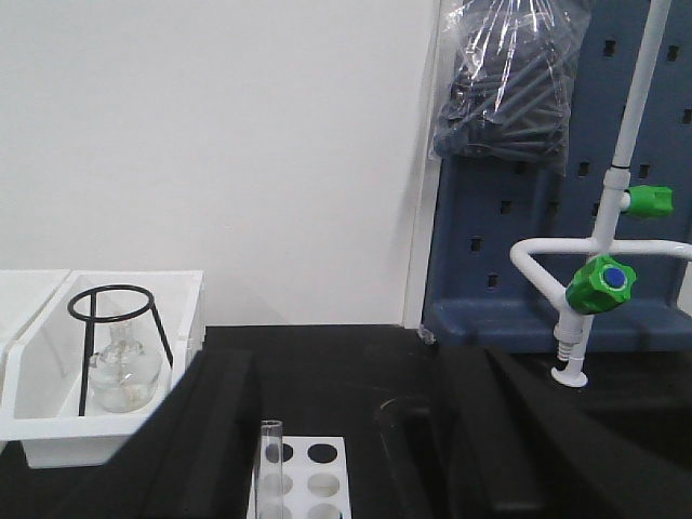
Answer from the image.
Prompt: Please verify whether the lens is less than 910mm from the point at (x=83, y=241).
A: Yes B: No
Response: A

Prompt: Please verify whether the lens is less than 1000mm from the point at (x=200, y=345).
A: No B: Yes
Response: B

Prompt: Please verify whether the lens is less than 300mm from the point at (x=145, y=345).
A: No B: Yes
Response: A

